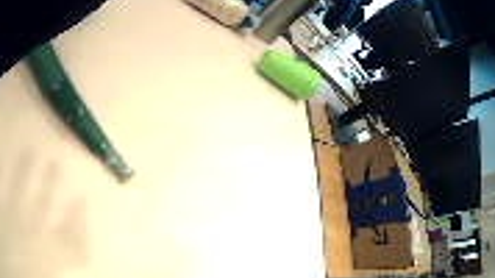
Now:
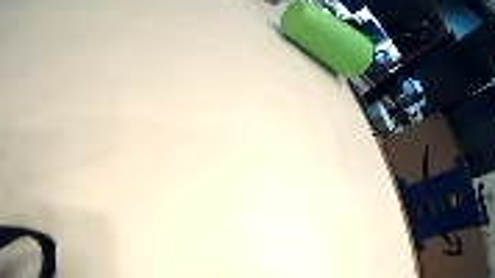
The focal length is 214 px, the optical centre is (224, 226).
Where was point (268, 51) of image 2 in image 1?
[236, 83]
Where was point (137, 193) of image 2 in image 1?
[159, 129]
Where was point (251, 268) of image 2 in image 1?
[189, 162]
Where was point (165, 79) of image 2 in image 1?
[176, 96]
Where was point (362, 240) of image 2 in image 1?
[260, 181]
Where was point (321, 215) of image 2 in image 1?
[231, 159]
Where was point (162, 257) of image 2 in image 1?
[161, 147]
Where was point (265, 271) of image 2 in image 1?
[195, 165]
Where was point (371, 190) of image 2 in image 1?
[282, 164]
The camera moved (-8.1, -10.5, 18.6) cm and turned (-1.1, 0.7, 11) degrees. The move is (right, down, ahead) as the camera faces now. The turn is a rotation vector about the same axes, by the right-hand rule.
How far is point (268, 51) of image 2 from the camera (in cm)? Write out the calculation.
In image 1: (236, 83)
Lens distortion: too large to triangulate
Depth by eye ≈ 18.4 cm
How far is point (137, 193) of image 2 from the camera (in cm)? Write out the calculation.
In image 1: (159, 129)
Lens distortion: too large to triangulate
Depth by eye ≈ 8.4 cm
